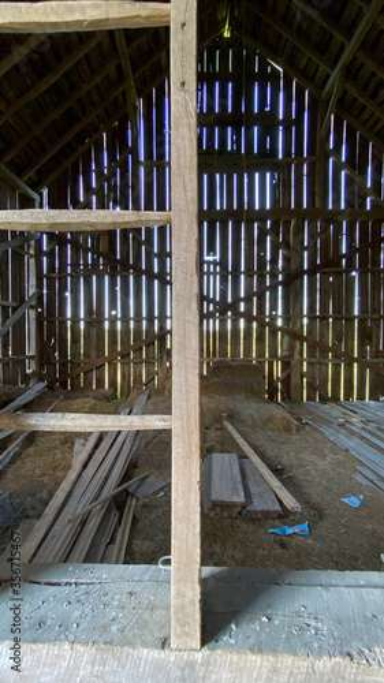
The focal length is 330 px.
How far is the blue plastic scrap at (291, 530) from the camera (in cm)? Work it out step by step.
Opposite edges: (269, 532), (308, 526)
Real span ~ 38.9 cm
Span in pixels = sqrt((308 - 269)**2 + (532 - 526)**2) = 39 px
Distance from the camera = focal length * real span / span in pixels = 330 * 38.9 / 39 = 329.2 cm
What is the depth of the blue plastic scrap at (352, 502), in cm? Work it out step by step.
Opposite edges: (340, 500), (363, 496)
Real span ~ 26.4 cm
Span in pixels = sqrt((363 - 340)**2 + (500 - 496)**2) = 23 px
Distance from the camera = focal length * real span / span in pixels = 330 * 26.4 / 23 = 378.8 cm
